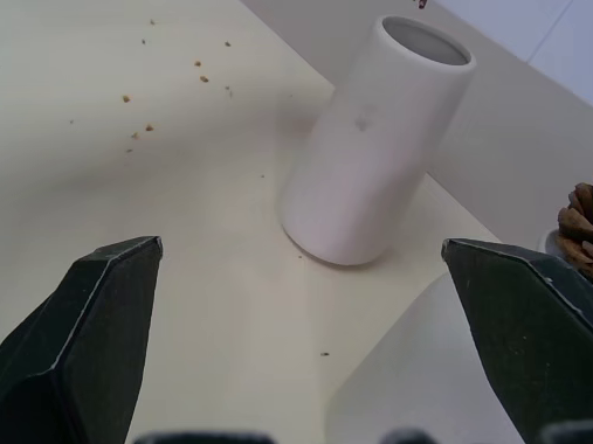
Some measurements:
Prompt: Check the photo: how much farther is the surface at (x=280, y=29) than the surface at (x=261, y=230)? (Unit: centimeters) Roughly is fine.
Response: Roughly 21 centimeters.

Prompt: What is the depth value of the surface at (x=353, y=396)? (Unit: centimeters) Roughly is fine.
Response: Roughly 21 centimeters.

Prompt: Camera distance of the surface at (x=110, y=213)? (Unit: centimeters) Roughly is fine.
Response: Roughly 27 centimeters.

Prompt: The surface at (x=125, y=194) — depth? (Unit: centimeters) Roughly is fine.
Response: Roughly 28 centimeters.

